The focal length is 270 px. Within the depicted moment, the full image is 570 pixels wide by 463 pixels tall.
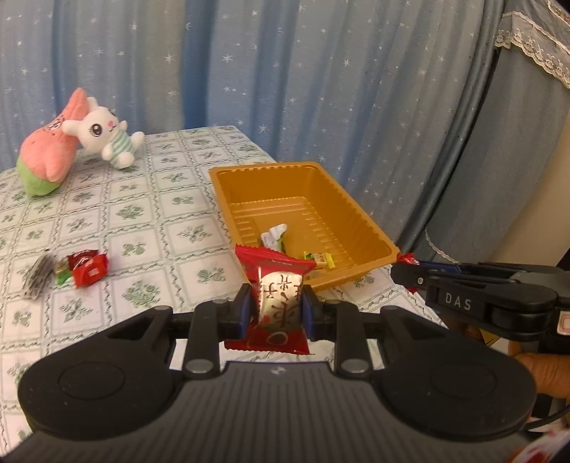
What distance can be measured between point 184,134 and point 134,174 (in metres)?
0.245

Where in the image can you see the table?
(150, 214)

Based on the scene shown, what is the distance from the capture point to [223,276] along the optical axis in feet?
1.150

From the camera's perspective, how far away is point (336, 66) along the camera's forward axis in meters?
0.748

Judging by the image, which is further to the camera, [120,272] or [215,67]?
[215,67]

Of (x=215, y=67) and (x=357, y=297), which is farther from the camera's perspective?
(x=215, y=67)

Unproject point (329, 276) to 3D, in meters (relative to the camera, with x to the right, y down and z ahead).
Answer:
(0.059, 0.058, 0.297)

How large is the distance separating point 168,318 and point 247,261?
0.062 m

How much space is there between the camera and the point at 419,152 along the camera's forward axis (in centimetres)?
104.2

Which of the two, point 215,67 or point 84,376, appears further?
point 215,67

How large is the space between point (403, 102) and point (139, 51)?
1.002m

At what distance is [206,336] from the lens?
0.250 ft

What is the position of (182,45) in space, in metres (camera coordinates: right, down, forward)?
(-0.258, -0.489, 0.568)

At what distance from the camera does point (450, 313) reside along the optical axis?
4.80 inches

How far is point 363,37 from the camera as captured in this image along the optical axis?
2.187 ft

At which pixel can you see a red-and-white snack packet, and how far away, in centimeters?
[276,301], 13.0 centimeters

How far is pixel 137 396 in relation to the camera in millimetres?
44

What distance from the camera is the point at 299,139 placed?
3.059 feet

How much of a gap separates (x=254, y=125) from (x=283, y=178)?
476 mm
